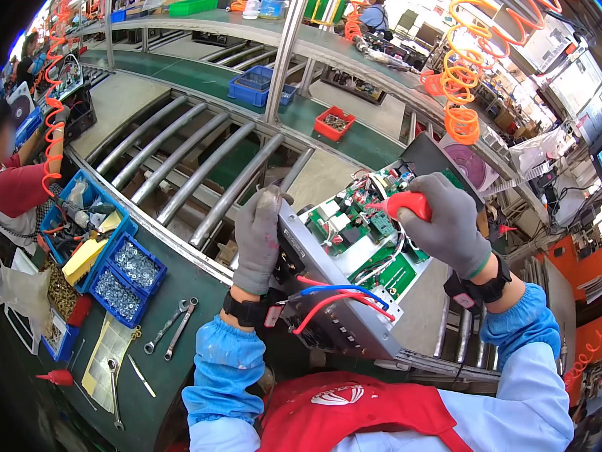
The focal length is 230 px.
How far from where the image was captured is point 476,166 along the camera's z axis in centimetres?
81.7

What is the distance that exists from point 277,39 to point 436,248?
83.3 cm

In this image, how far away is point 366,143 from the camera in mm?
1039

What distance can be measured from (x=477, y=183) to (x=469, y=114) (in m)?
0.482

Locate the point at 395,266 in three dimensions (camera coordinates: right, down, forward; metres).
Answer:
(0.190, 0.084, 0.436)

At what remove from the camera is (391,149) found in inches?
41.96

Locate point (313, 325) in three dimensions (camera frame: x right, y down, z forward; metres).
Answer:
(0.019, 0.177, 0.386)

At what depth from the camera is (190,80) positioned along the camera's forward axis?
3.311 feet

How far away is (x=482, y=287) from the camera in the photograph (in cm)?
23.2

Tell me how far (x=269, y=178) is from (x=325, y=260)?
3.832 ft

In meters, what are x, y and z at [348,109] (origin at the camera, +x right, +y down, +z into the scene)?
(0.271, -0.686, 1.223)

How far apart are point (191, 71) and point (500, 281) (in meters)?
1.596

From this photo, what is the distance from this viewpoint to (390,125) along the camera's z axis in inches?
47.56

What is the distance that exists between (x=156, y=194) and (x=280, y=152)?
2.619 feet

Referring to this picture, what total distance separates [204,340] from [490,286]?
38.3 cm

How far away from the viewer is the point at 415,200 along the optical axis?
0.851 ft

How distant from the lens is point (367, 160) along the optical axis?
38.90 inches

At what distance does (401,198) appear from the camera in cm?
28.6
